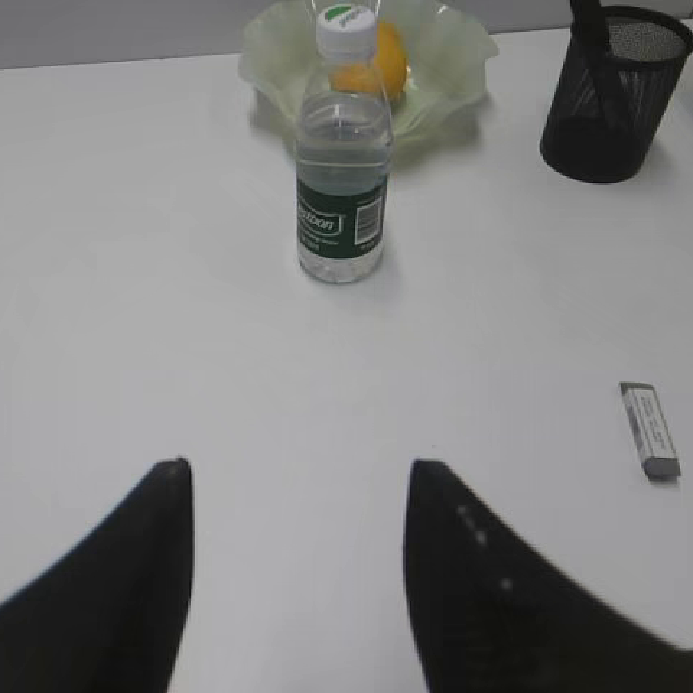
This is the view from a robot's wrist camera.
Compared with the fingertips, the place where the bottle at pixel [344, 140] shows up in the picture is higher.
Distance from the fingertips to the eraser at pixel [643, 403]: 0.35 m.
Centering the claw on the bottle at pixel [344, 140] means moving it 0.03 m right and 0.03 m up.
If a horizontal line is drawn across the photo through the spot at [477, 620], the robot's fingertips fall above it.
